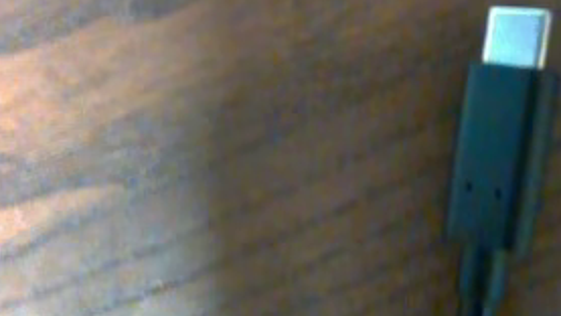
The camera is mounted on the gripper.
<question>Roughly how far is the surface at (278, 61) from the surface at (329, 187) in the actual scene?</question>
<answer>0.7 in</answer>
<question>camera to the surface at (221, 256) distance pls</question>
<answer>3.9 in</answer>
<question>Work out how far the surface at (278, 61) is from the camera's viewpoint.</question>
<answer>3.6 in</answer>
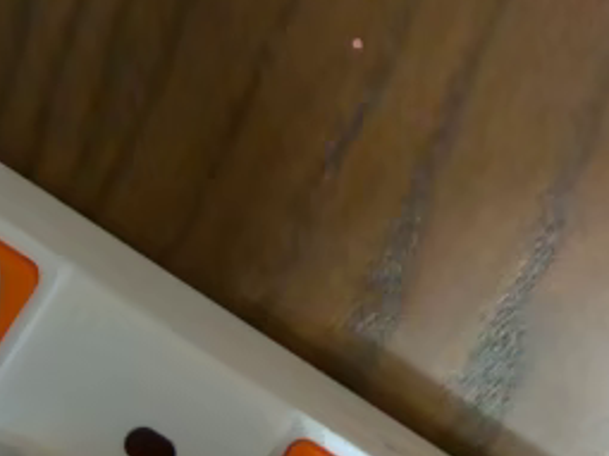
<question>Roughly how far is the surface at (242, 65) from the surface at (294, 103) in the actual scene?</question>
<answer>0.4 in</answer>
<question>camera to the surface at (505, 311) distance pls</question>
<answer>4.6 in</answer>
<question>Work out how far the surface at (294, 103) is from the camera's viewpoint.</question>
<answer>4.4 in</answer>
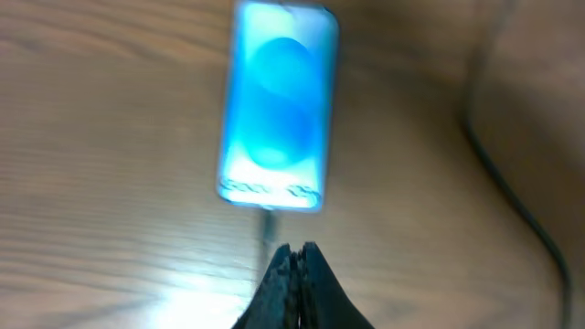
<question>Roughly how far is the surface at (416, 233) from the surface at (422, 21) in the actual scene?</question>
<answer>6.8 in</answer>
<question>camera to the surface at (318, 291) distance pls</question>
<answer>2.6 in</answer>
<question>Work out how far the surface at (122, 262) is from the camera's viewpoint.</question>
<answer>8.7 in</answer>
